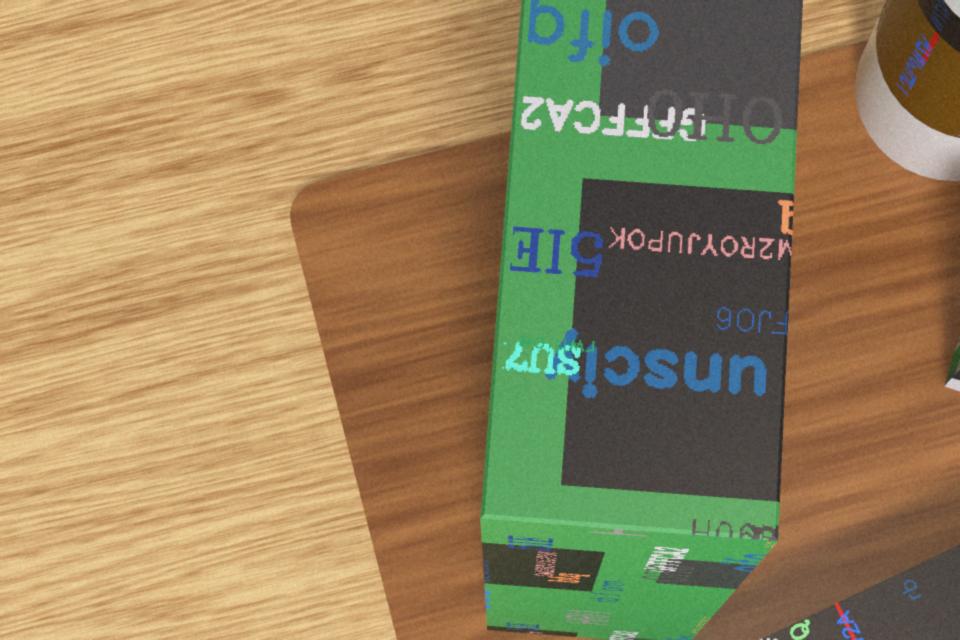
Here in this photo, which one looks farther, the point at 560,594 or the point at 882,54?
the point at 882,54

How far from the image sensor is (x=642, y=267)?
44.9 centimetres

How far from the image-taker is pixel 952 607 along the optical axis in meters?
0.637

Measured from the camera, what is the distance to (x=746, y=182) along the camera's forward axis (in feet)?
1.488

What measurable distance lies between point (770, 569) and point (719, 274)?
0.228m

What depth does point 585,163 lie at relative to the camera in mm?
455

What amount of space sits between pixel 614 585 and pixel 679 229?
111mm

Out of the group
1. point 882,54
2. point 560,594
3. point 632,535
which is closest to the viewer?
point 632,535

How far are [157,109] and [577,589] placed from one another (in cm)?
24.2

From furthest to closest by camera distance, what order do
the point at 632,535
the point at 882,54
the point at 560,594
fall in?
the point at 882,54, the point at 560,594, the point at 632,535

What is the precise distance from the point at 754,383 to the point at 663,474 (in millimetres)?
27

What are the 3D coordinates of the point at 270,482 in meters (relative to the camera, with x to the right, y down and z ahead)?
(-0.064, 0.050, 0.667)

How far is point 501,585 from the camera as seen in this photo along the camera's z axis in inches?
21.38

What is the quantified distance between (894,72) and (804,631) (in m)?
0.165

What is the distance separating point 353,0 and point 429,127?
0.050 meters

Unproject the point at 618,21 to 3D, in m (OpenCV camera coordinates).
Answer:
(0.029, -0.063, 0.462)

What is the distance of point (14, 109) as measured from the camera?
2.284 ft

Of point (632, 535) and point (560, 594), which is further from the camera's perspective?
point (560, 594)

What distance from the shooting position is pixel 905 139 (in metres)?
0.667

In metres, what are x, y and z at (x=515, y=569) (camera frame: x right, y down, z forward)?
(0.008, 0.058, 0.511)

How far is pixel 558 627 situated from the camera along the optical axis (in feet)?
2.065

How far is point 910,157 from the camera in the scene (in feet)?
2.221

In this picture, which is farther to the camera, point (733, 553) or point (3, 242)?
point (3, 242)
